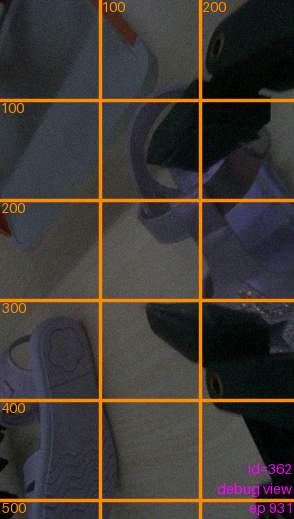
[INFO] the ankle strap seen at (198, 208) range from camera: 10.0 centimeters
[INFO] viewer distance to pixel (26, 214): 29.7 centimeters
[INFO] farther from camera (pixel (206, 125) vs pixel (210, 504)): pixel (210, 504)
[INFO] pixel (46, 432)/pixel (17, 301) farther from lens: pixel (17, 301)
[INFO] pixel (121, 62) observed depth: 20.9 centimeters
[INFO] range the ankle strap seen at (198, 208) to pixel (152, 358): 14.6 centimeters
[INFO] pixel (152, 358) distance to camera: 20.8 centimeters
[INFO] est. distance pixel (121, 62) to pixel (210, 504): 33.3 centimeters
